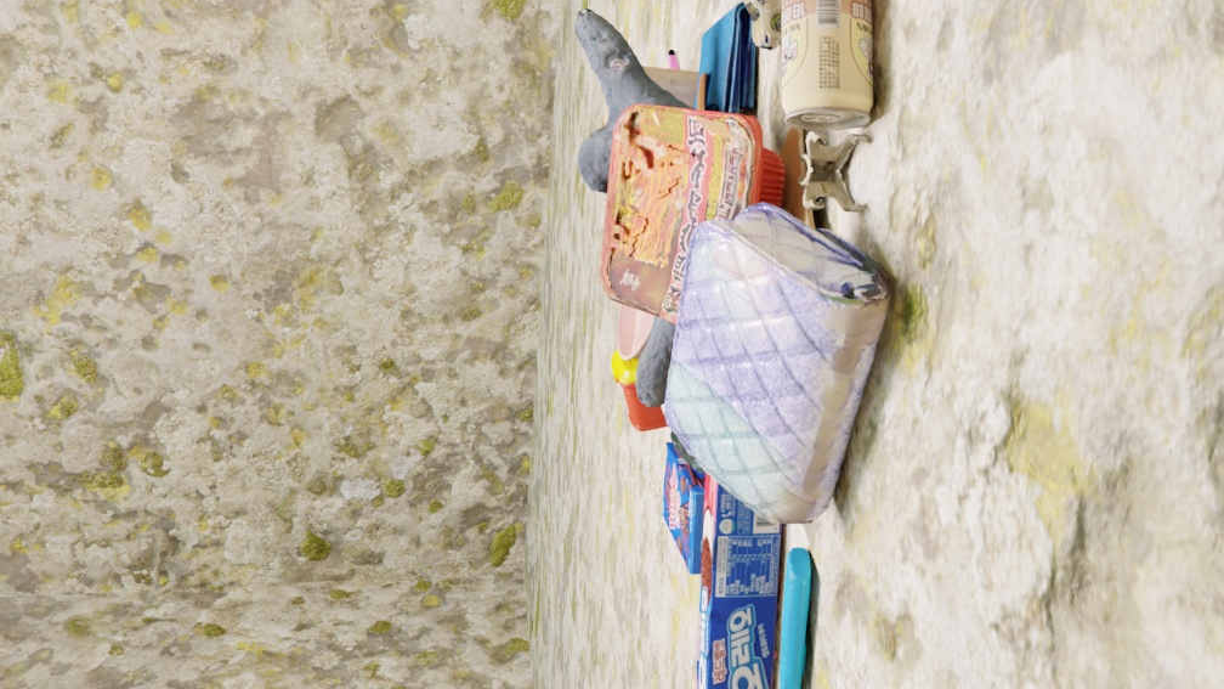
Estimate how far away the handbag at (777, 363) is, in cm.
73.0
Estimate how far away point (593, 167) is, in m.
0.934
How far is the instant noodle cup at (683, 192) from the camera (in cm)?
86.9
